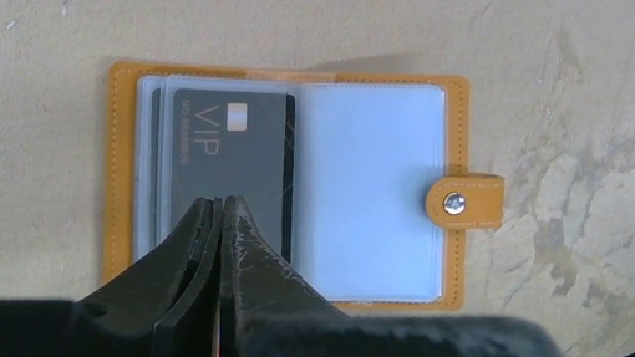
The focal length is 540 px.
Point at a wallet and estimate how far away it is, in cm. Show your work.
Location: (336, 146)
Edge pixels: (105, 178), (502, 196)
Span in the image = √((502 − 105)² + (196 − 178)²) = 397 px
Physical span ≈ 16.3 cm
Depth = focal length × physical span / span in the image = 540 × 16.3 / 397 = 22.2 cm
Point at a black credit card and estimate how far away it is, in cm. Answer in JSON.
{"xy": [233, 126], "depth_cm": 21.3}
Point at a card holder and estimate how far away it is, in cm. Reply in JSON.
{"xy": [406, 276], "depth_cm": 22.9}
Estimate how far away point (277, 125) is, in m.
0.221
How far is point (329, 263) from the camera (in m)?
0.228
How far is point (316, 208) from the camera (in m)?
0.227
